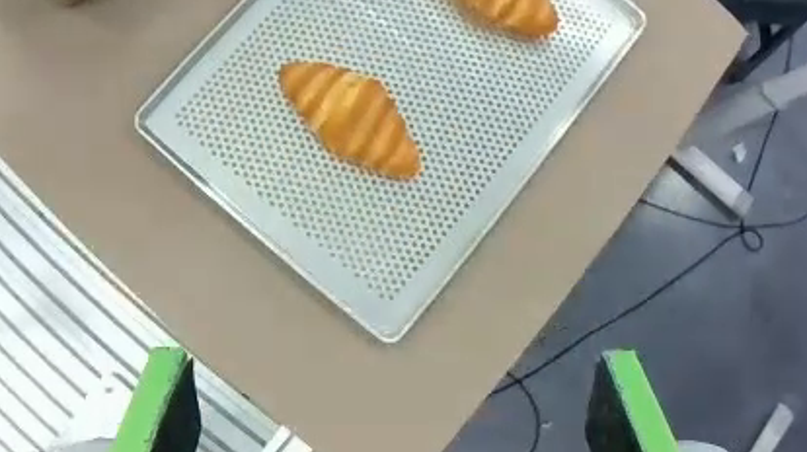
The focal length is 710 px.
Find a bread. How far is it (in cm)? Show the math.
Position in the image: (347, 106)
Edges: (312, 62), (402, 177)
Span in the image = √((402 - 312)² + (177 - 62)²) = 146 px
Physical span ≈ 12.6 cm
Depth = focal length × physical span / span in the image = 710 × 12.6 / 146 = 61.3 cm
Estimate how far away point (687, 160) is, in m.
1.539
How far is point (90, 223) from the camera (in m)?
0.592
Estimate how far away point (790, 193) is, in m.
1.596
